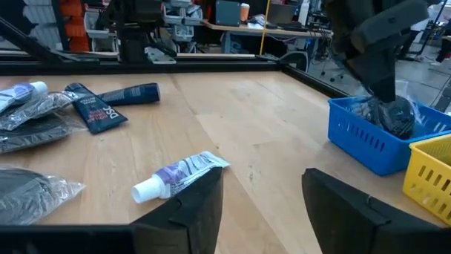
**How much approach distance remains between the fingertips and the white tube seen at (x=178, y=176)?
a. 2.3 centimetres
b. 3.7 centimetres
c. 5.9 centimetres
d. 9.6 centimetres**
d

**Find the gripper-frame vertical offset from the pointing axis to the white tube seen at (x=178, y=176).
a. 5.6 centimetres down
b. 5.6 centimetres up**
a

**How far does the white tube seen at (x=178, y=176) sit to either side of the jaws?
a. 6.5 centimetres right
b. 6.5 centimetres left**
b

